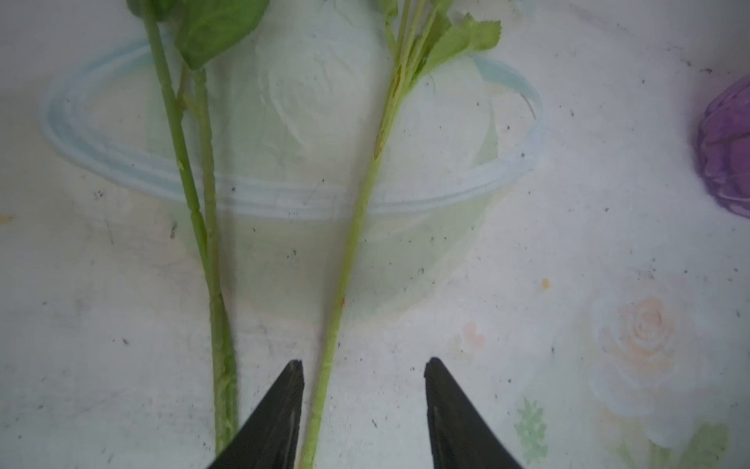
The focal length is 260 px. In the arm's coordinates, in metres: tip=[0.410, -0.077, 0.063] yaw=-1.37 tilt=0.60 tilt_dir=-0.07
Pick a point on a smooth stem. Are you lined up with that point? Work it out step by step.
Smooth stem: pixel (225, 365)
Going straight down, the gripper lands at: (346, 336)
Error right in the image ≈ -0.061 m
Error up in the image ≈ -0.009 m
Image right, in the arm's axes = (cos(yaw), sin(yaw)) = (cos(-1.37), sin(-1.37)) = (0.199, -0.980)
Image up, in the arm's axes = (-sin(yaw), cos(yaw)) = (0.980, 0.199)
Move = error right * image right + error up * image up = -0.061 * (0.199, -0.980) + (-0.009) * (0.980, 0.199) = (-0.021, 0.058) m
Goal = tip + move = (0.410, -0.077) + (-0.021, 0.058) = (0.389, -0.019) m
Distance to move = sqrt((-0.021)^2 + 0.058^2) = 0.062 m
Lined up (within 0.02 m)? 0.062 >= 0.02, so no
